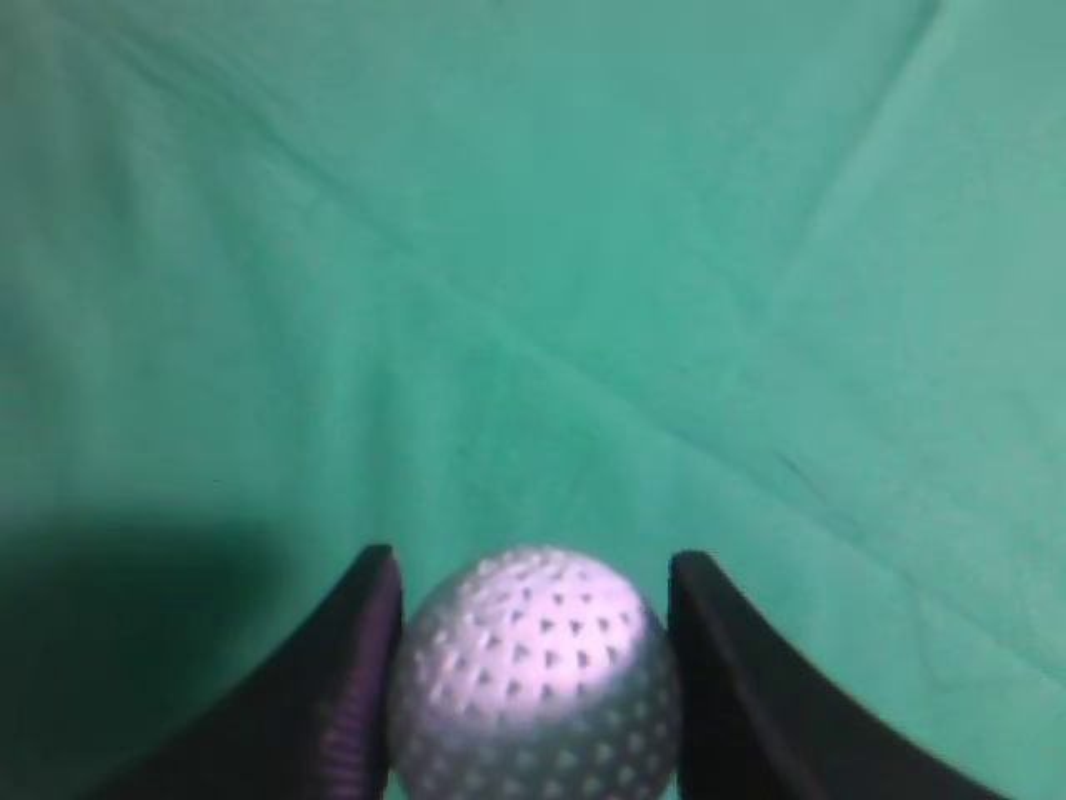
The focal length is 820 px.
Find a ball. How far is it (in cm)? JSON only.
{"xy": [535, 690], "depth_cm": 9.8}
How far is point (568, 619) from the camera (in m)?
0.103
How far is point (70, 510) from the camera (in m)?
0.264
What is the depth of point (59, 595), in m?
0.263
